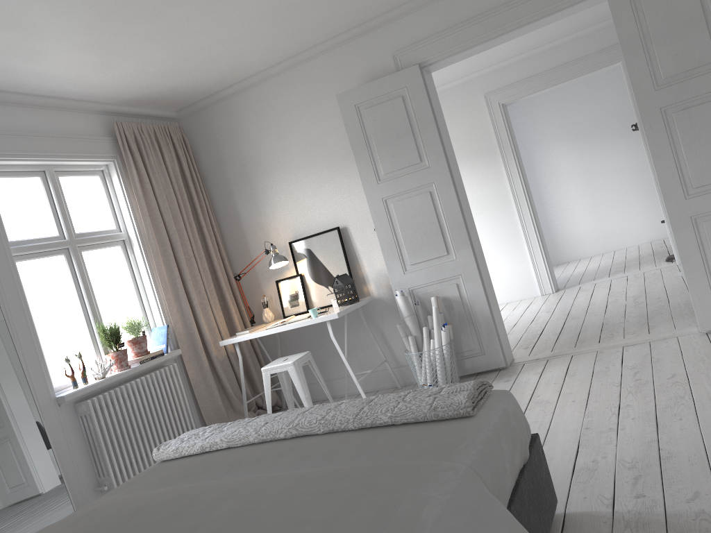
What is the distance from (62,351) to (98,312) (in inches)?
15.7

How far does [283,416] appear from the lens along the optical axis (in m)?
2.51

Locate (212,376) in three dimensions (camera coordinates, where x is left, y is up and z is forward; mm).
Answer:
(1136, -893, 4900)

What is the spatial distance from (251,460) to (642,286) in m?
5.12

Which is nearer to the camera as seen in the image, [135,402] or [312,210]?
[135,402]

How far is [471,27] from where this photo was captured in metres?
4.36

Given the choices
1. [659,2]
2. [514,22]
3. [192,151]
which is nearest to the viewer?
[659,2]

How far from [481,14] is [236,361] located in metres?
3.29

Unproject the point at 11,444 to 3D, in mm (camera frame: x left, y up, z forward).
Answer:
(1916, -1004, 3430)

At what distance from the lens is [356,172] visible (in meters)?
4.90

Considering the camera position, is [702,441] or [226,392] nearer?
[702,441]

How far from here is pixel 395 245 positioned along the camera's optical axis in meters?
4.71

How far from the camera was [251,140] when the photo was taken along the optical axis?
526 cm

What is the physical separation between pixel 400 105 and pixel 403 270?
4.06 ft

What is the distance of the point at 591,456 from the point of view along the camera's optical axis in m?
2.74

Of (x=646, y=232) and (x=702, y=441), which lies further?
(x=646, y=232)

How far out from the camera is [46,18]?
321 centimetres

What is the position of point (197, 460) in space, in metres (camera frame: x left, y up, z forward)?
(0.63, -0.78, 2.44)

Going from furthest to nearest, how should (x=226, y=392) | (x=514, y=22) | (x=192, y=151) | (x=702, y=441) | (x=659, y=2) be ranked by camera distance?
(x=192, y=151)
(x=226, y=392)
(x=514, y=22)
(x=659, y=2)
(x=702, y=441)

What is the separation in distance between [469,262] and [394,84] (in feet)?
4.72

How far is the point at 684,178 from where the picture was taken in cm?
392

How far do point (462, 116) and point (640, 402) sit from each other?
197 inches

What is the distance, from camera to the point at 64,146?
14.2 feet
